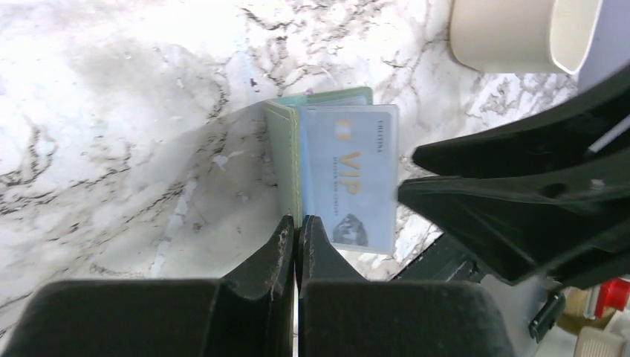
Q1. Estimate depth: point [608, 302].
A1. I'd estimate 114.2 centimetres.

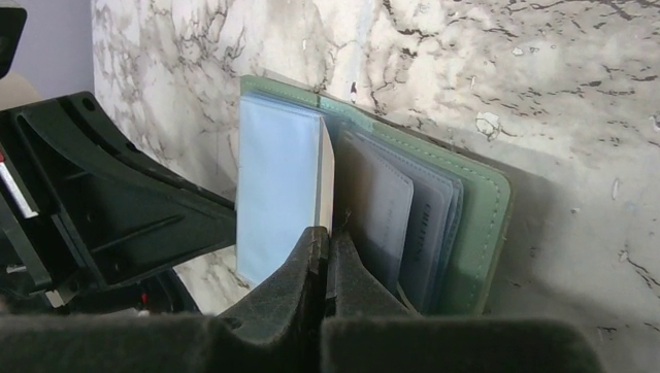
Q2. Estimate depth: point [253, 233].
A2. I'd estimate 22.2 centimetres.

